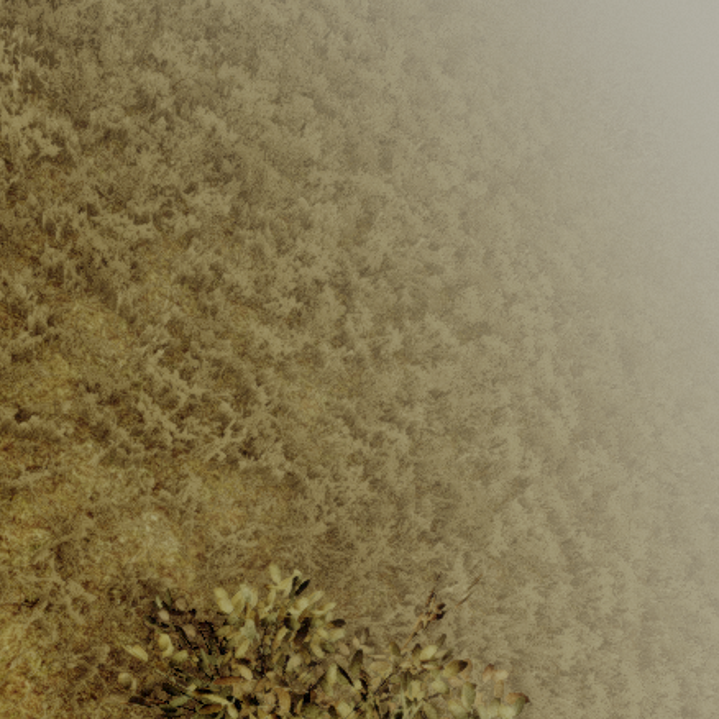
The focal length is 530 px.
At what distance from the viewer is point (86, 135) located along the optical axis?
5925mm

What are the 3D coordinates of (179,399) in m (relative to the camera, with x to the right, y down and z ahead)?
(-1.71, 0.39, 4.82)

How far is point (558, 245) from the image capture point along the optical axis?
43.2 feet

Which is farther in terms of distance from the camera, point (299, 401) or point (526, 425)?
point (526, 425)

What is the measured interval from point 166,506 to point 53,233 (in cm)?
307

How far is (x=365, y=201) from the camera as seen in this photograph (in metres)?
9.47

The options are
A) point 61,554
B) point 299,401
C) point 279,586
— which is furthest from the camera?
point 299,401

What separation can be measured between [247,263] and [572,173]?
1354cm

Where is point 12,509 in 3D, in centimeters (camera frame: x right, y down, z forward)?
(-282, 122, 391)

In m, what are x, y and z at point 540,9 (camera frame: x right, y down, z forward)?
(6.82, -13.30, 22.72)

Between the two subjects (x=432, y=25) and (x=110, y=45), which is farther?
(x=432, y=25)

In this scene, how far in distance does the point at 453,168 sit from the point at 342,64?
3280mm

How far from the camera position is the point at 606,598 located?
7316 millimetres

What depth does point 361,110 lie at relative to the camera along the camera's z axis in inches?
401

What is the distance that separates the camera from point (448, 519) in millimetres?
6414

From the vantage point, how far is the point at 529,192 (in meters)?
13.2

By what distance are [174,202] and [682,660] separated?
32.6 feet

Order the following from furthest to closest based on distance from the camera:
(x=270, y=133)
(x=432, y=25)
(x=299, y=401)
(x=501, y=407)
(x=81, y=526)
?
(x=432, y=25)
(x=501, y=407)
(x=270, y=133)
(x=299, y=401)
(x=81, y=526)

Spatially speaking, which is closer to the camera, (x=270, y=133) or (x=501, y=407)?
(x=270, y=133)

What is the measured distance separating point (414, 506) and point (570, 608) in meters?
3.42

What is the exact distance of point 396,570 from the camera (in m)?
5.90

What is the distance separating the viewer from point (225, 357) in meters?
5.65
